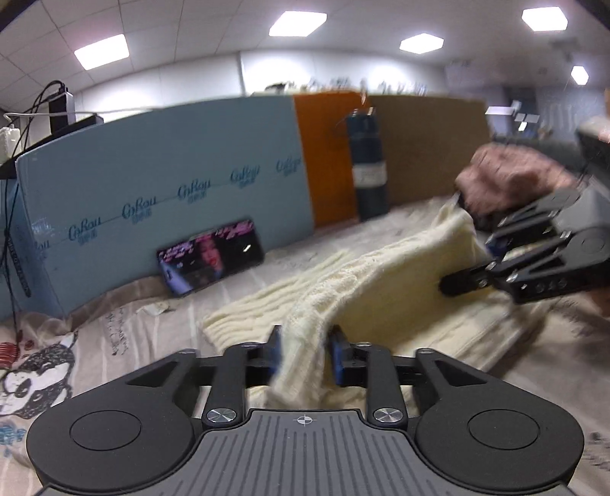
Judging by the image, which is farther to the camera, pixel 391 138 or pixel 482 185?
pixel 391 138

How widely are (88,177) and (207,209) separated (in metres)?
0.193

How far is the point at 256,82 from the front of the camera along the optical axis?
338.8 centimetres

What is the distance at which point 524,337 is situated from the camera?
0.176 meters

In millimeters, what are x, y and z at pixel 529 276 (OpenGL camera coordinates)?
(133, -8, -132)

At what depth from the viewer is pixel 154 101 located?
9.604ft

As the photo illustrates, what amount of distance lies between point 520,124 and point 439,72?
7.265ft

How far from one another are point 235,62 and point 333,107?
3830 millimetres

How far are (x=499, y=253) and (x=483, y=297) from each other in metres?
0.044

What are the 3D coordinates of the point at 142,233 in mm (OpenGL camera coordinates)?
(-235, 42, -356)

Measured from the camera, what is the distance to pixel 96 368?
0.228 meters

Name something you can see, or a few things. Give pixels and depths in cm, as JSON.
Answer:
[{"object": "cream knitted sweater", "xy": [342, 282], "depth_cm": 13.3}, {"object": "orange panel", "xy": [323, 153], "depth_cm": 53.3}, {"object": "blue panel", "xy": [163, 163], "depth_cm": 35.4}, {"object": "phone", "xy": [211, 255], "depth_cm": 41.4}, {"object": "dark bottle", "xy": [368, 168], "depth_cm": 52.3}, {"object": "printed bedsheet", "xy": [114, 320], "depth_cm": 30.2}]

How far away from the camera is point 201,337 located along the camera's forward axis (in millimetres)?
269

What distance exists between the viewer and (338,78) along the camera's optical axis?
3.807 meters

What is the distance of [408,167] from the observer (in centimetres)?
63.7

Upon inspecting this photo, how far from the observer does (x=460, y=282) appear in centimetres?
17.5

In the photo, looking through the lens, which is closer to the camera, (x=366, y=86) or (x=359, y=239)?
(x=359, y=239)

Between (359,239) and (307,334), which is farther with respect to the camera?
(359,239)
